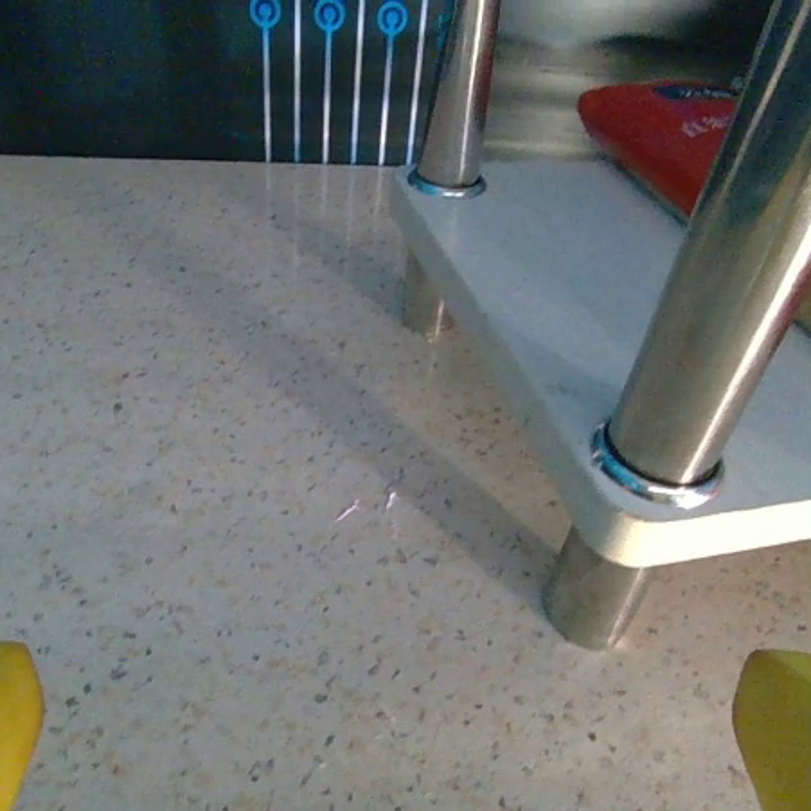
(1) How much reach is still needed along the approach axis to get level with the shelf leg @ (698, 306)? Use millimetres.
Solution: about 61 millimetres
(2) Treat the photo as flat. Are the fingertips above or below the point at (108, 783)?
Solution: above
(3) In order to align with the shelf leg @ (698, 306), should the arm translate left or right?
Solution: right
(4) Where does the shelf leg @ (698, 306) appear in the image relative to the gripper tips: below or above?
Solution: above
